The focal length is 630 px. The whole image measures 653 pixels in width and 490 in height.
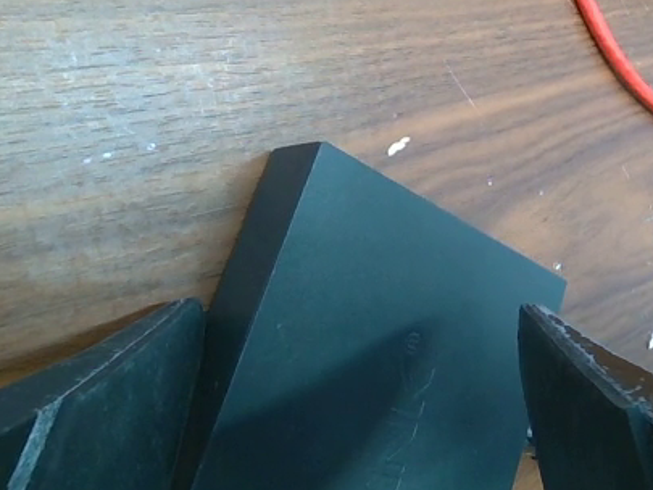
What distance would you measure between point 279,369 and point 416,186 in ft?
0.262

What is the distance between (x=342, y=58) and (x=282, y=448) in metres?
0.104

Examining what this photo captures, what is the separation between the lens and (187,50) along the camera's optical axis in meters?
0.153

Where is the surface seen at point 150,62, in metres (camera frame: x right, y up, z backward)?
(-0.041, 0.043, -0.149)

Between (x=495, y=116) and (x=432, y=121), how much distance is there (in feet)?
0.094

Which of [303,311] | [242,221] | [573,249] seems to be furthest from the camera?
[573,249]

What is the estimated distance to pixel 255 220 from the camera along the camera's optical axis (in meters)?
0.156

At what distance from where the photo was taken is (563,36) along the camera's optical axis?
8.91 inches

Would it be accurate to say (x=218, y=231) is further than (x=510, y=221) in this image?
No

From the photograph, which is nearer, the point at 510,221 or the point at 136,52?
the point at 136,52

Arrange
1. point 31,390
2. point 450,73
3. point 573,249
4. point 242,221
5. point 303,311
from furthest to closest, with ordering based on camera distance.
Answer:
point 573,249 > point 450,73 > point 242,221 > point 303,311 > point 31,390

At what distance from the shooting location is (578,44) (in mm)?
231

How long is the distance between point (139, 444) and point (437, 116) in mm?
129

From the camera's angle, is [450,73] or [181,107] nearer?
[181,107]

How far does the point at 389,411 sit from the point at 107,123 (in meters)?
0.094

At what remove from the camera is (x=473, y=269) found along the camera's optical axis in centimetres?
16.8

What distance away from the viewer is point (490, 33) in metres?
0.206

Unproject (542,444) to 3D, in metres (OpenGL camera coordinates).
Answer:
(0.043, -0.040, -0.123)

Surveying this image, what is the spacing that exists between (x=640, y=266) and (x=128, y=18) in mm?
221

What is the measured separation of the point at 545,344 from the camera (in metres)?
0.120

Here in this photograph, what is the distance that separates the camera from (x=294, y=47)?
168mm

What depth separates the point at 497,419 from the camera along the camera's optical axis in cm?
17.5

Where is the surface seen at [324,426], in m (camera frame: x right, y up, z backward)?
(0.000, -0.041, -0.144)
